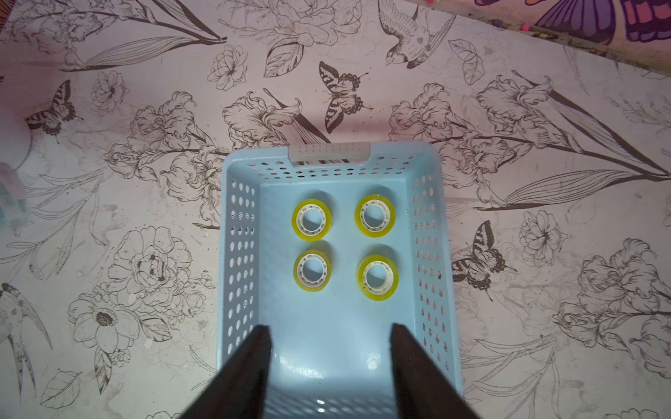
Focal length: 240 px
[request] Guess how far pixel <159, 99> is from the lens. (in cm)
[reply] about 33.3 centimeters
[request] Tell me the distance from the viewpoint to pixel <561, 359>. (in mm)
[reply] about 273 millimeters
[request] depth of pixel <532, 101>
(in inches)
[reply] about 12.2 inches
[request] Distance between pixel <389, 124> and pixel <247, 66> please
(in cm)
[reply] about 21.3 centimeters
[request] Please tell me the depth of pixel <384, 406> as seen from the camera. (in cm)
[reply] about 27.4 centimeters
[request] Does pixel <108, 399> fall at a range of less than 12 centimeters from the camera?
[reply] no
